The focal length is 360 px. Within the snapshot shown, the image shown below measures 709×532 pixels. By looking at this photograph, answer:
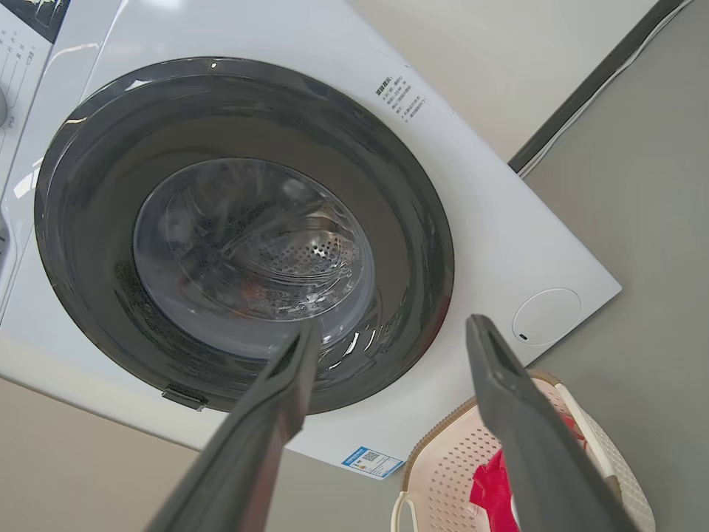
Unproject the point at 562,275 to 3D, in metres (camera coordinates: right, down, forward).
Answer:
(0.330, 0.014, 0.544)

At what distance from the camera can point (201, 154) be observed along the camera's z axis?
16.71 inches

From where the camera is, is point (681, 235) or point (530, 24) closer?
point (681, 235)

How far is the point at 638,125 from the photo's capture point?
783 mm

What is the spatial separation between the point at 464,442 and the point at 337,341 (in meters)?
0.26

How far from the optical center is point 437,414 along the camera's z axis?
2.249ft

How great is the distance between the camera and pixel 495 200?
1.567ft

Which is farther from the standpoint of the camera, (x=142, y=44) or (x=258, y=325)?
(x=258, y=325)

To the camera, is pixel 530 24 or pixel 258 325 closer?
pixel 258 325

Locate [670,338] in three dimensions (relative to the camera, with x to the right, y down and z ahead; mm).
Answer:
(461, 104, 470)

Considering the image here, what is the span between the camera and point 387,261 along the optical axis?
482mm

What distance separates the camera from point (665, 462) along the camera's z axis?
386 mm

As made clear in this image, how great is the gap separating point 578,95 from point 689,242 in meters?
0.67

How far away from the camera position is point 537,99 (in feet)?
3.28

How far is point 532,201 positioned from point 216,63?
0.40 m

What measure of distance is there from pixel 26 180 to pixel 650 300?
0.91 m

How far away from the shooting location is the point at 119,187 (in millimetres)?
443

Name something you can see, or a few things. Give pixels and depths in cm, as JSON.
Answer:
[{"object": "basket", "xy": [447, 459], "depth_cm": 54.7}]
